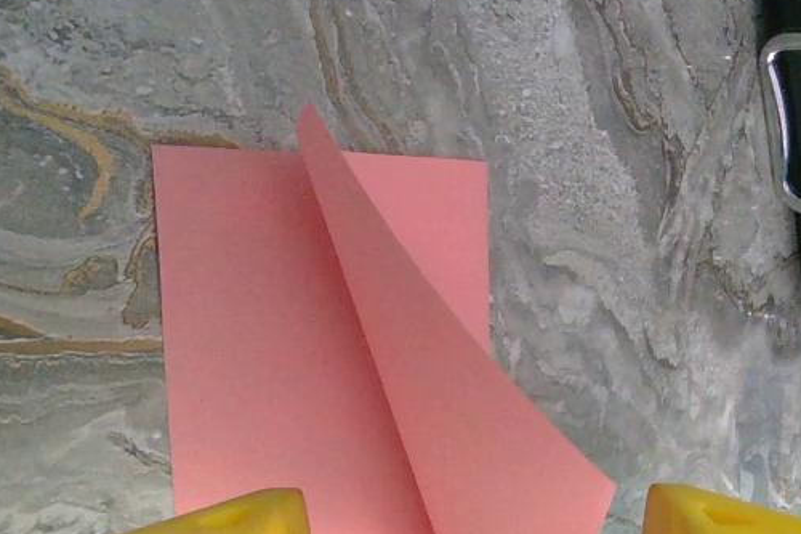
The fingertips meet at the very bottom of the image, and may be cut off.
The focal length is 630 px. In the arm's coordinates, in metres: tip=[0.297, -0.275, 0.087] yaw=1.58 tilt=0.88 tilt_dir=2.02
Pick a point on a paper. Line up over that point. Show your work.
Paper: at (330, 371)
Spot straight below the gripper: (240, 418)
Offset right in the picture ≈ 0.023 m
Offset up in the picture ≈ 0.008 m
Picture right, in the arm's axes = (cos(yaw), sin(yaw)) = (cos(1.58), sin(1.58)) = (-0.009, 1.000)
Picture up, in the arm's axes = (-sin(yaw), cos(yaw)) = (-1.000, -0.009)
Move = offset right · picture right + offset up · picture up = 0.023 · (-0.009, 1.000) + 0.008 · (-1.000, -0.009) = (-0.008, 0.023) m
Target = tip + move = (0.297, -0.275) + (-0.008, 0.023) = (0.289, -0.252) m
Distance to move = √((-0.008)² + 0.023²) = 0.024 m
Lined up before moving (within 0.02 m)? 0.024 ≥ 0.02, so no
